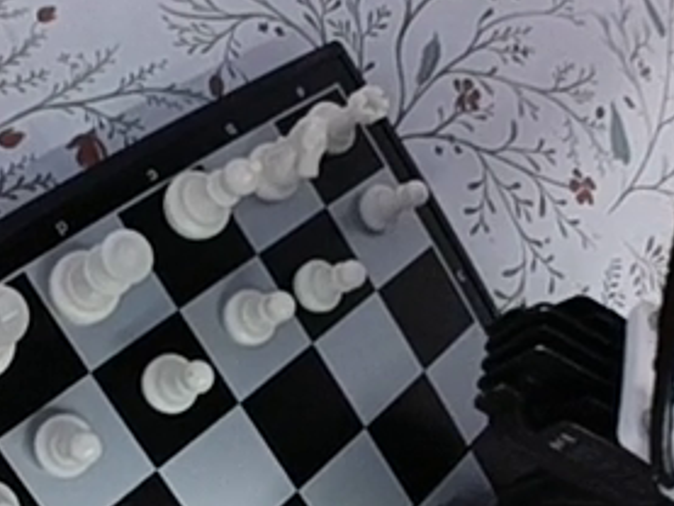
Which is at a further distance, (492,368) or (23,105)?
(23,105)

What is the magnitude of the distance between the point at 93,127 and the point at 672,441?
0.182 metres

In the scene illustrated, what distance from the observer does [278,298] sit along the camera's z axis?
21.9 cm

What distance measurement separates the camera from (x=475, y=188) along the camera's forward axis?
33.0 centimetres

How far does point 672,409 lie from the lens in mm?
157

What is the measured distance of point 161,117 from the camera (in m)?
0.257

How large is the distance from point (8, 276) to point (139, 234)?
3.6cm

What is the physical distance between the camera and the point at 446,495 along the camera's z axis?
0.871 feet

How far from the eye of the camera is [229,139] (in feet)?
0.817

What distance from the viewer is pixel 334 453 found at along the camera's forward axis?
24.4cm

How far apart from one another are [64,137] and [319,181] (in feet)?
0.266

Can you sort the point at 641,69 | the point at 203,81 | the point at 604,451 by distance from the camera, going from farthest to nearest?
the point at 641,69 → the point at 203,81 → the point at 604,451

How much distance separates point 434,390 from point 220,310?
0.082 meters

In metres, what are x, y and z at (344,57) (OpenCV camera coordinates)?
(0.003, -0.068, 0.285)

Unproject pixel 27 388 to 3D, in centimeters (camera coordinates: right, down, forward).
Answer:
(-7.8, 3.3, 19.6)

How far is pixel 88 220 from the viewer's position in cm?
21.7

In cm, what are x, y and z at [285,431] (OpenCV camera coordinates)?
(-1.5, 5.2, 23.6)

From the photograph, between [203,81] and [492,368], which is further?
[203,81]

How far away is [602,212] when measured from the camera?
378 mm

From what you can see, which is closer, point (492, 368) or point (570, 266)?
point (492, 368)

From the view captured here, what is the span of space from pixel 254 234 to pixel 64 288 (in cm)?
6.4

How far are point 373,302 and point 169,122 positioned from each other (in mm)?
86

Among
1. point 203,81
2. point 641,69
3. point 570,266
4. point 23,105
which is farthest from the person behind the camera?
point 641,69
